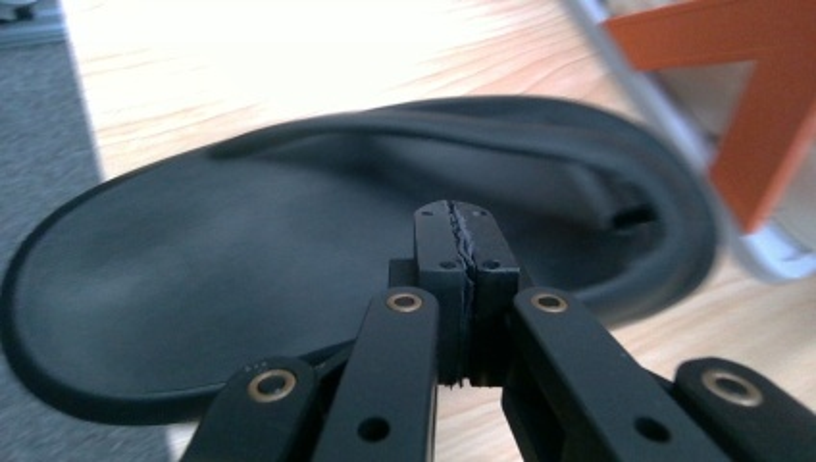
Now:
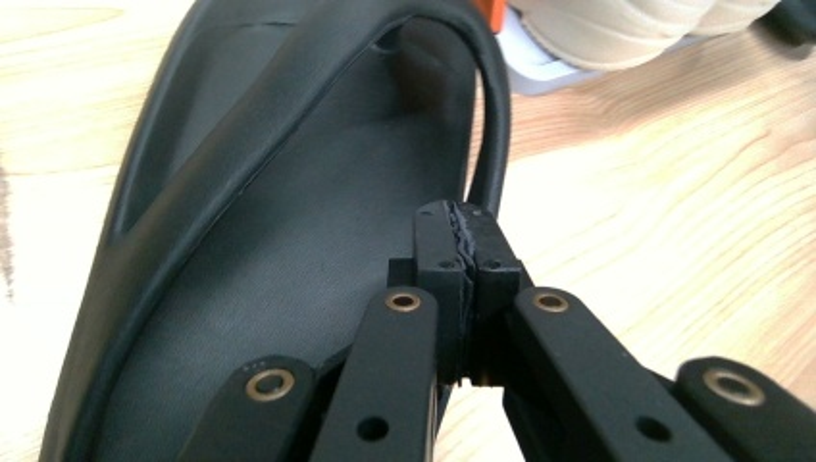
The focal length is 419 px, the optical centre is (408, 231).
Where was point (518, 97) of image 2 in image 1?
[764, 288]
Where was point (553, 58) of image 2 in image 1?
[803, 251]
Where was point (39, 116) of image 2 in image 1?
hidden
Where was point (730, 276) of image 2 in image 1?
out of view
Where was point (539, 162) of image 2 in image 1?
[797, 359]
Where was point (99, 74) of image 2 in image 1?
hidden
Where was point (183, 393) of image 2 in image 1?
out of view
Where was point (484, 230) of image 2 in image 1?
on the gripper
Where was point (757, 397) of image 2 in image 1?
on the gripper
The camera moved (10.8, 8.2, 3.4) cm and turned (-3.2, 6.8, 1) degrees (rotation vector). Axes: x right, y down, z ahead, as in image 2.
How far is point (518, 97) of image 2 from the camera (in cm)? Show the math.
In image 1: (764, 288)
Lens distortion: small
Without the rotation = (764, 288) rotated by (3.2, -6.8, -1) degrees = (685, 255)
Disparity in x = 685 − 518 = 167 px
Pixels from centre = 685 − 408 = 277 px
Depth = (focal length × move right − pixels from centre × move ahead) ÷ disparity = (419 × 10.8 − 277 × 3.4) ÷ 167 = (4525.2 − 941.8) ÷ 167 = 3583.4 ÷ 167 = 21.5 cm
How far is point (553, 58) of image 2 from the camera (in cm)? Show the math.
In image 1: (803, 251)
Lens distortion: small
Without the rotation = (803, 251) rotated by (3.2, -6.8, -1) degrees = (718, 221)
Disparity in x = 718 − 553 = 165 px
Pixels from centre = 718 − 408 = 310 px
Depth = (focal length × move right − pixels from centre × move ahead) ÷ disparity = (419 × 10.8 − 310 × 3.4) ÷ 165 = (4525.2 − 1054) ÷ 165 = 3471.2 ÷ 165 = 21.0 cm
